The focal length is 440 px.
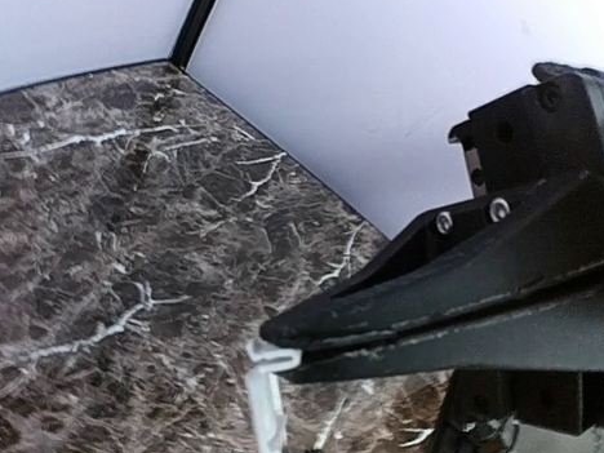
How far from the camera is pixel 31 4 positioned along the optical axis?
46.5 centimetres

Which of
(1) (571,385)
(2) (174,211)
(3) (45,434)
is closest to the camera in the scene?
(1) (571,385)

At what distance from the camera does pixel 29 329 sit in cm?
32.3

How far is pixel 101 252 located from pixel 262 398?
39.5 centimetres

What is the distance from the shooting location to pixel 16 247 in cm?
36.7

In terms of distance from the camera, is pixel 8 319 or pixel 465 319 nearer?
pixel 465 319

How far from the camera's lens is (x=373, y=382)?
483 mm

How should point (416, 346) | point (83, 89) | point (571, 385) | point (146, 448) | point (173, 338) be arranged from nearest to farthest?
1. point (416, 346)
2. point (571, 385)
3. point (146, 448)
4. point (173, 338)
5. point (83, 89)

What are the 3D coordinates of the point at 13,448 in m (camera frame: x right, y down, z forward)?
(-0.212, 0.166, 0.251)

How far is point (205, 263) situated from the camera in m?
0.483

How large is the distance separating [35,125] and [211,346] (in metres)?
0.362

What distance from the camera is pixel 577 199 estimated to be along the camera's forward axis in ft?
0.268

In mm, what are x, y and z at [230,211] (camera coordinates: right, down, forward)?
(-92, -20, 567)

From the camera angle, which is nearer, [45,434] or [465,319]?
[465,319]

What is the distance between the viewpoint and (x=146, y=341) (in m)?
0.380

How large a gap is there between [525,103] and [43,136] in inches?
21.40

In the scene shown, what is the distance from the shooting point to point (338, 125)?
2.478ft

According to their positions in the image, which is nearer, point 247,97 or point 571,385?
point 571,385

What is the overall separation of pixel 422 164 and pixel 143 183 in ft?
1.448

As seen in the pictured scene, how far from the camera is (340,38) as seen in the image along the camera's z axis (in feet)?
2.284

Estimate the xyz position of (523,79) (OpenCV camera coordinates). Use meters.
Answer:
(0.335, -0.219, 0.585)

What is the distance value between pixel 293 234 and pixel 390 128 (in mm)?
264

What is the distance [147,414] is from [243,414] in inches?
3.53
